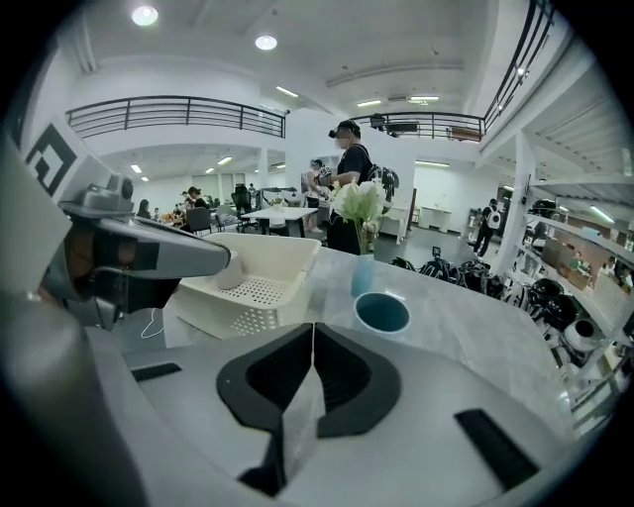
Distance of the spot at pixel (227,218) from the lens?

roughly 2.60 m

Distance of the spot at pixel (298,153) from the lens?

roughly 3.86 m

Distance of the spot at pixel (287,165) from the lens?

roughly 4.21 m

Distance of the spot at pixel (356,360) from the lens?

roughly 0.06 m

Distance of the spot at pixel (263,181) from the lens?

roughly 4.09 m

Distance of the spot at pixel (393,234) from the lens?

roughly 3.07 m

